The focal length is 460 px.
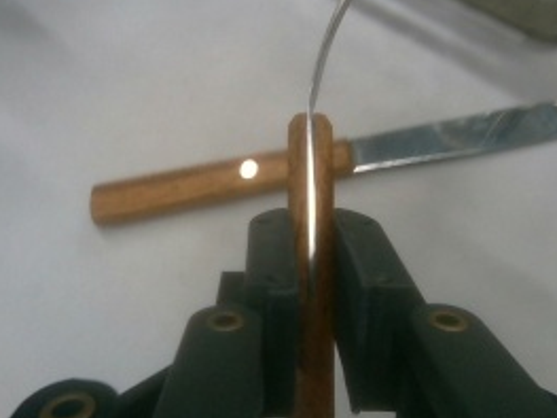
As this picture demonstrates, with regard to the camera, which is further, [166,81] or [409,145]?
[166,81]

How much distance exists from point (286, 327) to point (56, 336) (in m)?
0.124

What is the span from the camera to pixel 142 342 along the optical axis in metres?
0.158

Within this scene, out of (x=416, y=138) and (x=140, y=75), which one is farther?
(x=140, y=75)

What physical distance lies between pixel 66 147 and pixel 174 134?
0.156 ft

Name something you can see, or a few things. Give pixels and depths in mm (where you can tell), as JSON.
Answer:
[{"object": "white tabletop", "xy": [30, 88], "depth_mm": 208}, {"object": "wooden-handled fork", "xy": [308, 279]}]

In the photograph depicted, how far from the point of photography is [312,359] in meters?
0.086

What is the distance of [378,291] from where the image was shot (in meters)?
0.072

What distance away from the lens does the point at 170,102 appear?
0.637 feet

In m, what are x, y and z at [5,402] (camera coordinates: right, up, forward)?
(-0.095, -0.067, 0.156)

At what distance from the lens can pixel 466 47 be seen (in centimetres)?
18.5

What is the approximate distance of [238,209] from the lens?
172mm

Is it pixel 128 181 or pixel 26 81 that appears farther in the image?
pixel 26 81

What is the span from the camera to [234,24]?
20.6 cm

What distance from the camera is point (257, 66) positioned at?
0.640 feet

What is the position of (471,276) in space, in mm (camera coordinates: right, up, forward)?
(63, -22, 152)

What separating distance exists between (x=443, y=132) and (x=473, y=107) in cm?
1.7

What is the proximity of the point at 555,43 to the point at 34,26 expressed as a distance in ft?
0.758
